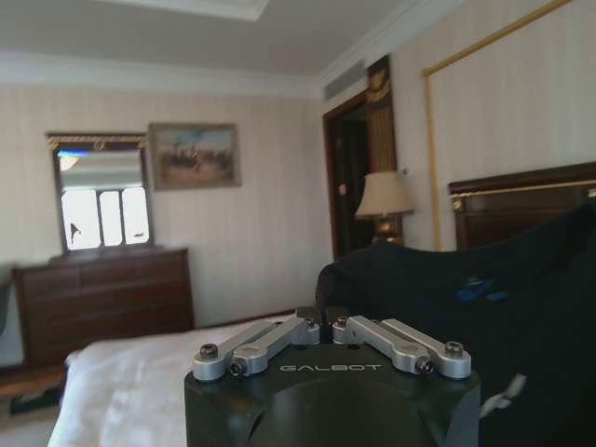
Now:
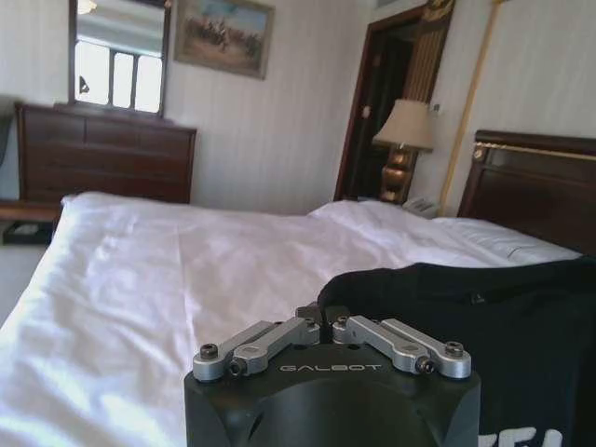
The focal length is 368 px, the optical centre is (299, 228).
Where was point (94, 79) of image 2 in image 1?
[84, 223]
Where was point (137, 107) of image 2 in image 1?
[128, 241]
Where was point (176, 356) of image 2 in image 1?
out of view
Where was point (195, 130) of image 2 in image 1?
[186, 250]
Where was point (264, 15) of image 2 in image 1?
[229, 132]
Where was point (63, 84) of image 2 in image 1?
[55, 238]
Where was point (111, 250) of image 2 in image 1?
[122, 407]
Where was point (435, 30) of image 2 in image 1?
[382, 107]
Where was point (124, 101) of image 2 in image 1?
[115, 238]
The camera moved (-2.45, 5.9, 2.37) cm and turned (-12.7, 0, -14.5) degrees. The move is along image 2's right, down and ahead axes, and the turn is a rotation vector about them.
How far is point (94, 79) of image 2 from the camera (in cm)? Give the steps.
In image 1: (84, 223)
Lens distortion: small
Corrected for the turn = (84, 223) rotated by (12.7, 0, 14.5) degrees = (93, 84)
Shift in y = 84 - 79 = 5 px, too small to triangulate
Depth ≈ 285.1 cm
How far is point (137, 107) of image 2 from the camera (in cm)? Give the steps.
In image 1: (128, 241)
Lens distortion: small
Corrected for the turn = (128, 241) rotated by (12.7, 0, 14.5) degrees = (136, 114)
Shift in y = 114 - 107 = 7 px, too small to triangulate
Depth ≈ 302.3 cm
